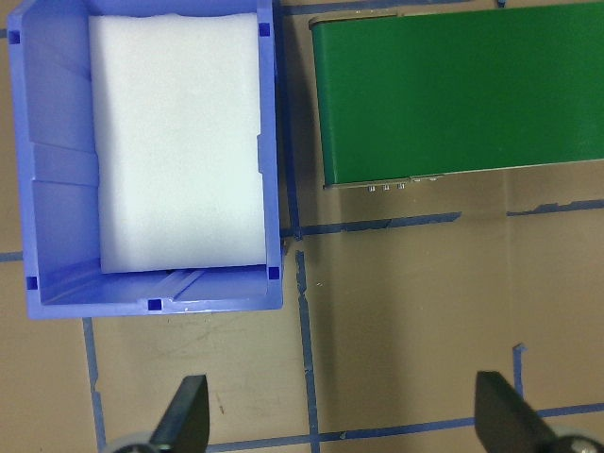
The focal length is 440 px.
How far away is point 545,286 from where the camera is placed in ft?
1.630

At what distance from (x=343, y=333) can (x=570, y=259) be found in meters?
0.271

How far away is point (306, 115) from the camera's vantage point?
47.8 centimetres

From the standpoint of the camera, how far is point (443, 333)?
1.634ft

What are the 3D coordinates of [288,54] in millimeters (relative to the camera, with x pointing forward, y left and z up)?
(473, 19, 187)

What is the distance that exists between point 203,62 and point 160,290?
0.754 ft

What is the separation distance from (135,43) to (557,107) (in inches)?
16.39

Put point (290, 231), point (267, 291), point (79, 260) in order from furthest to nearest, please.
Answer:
point (290, 231), point (79, 260), point (267, 291)

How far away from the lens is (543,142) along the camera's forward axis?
1.361 ft

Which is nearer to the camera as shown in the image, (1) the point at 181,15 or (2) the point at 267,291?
(2) the point at 267,291

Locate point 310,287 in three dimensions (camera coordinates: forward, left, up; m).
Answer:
(0.491, -0.006, -0.068)

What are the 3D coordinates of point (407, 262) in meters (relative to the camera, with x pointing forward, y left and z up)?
(0.492, -0.114, -0.040)

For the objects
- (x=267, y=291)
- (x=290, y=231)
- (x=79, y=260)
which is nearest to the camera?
(x=267, y=291)

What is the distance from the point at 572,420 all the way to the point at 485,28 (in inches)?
17.62

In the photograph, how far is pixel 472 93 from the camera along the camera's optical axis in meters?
0.413

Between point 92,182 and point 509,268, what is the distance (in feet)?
1.490

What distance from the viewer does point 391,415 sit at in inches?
19.82

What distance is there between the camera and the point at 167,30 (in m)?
0.438

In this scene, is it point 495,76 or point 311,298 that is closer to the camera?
point 495,76

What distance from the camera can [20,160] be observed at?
34.3 centimetres

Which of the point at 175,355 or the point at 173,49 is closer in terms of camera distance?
the point at 173,49

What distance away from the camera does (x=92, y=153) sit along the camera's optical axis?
1.420 ft

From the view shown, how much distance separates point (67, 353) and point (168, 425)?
45.3 centimetres
